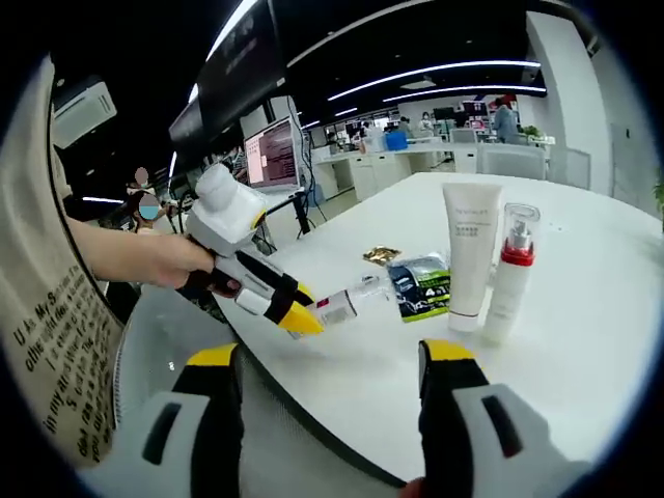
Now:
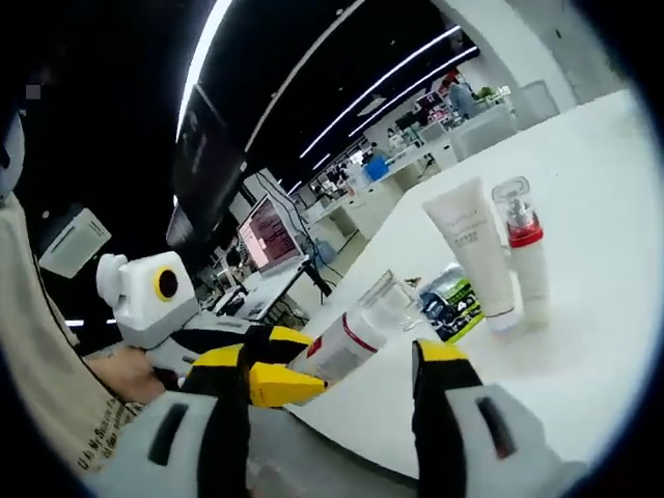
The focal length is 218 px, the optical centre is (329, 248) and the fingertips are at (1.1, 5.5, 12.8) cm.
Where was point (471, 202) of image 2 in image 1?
[485, 203]
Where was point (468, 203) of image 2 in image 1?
[482, 202]
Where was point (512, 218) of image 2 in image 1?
[512, 235]
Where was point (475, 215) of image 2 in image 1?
[484, 215]
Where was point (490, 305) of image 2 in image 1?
[459, 301]
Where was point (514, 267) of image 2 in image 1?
[494, 281]
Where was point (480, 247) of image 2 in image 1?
[475, 244]
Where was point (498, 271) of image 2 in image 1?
[480, 274]
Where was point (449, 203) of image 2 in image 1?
[465, 194]
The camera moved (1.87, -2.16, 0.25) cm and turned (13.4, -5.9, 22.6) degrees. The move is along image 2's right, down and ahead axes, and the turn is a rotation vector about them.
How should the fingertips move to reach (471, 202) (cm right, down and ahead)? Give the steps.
Same point in image 1: (485, 203)
Lens distortion: too large to triangulate
Depth ≈ 15.5 cm
Right of the camera ≈ 12.1 cm
Down from the camera ≈ -3.9 cm
Offset = (right, down, depth) - fingertips = (12.1, -3.9, 15.5) - (1.1, 5.5, 12.8) = (11.0, -9.4, 2.7) cm
Would closing now pinch that exact spot? no
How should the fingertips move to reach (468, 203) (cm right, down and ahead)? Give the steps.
Same point in image 1: (482, 202)
Lens distortion: too large to triangulate
Depth ≈ 15.7 cm
Right of the camera ≈ 11.9 cm
Down from the camera ≈ -3.8 cm
Offset = (right, down, depth) - fingertips = (11.9, -3.8, 15.7) - (1.1, 5.5, 12.8) = (10.8, -9.3, 2.9) cm
Would closing now pinch that exact spot? no
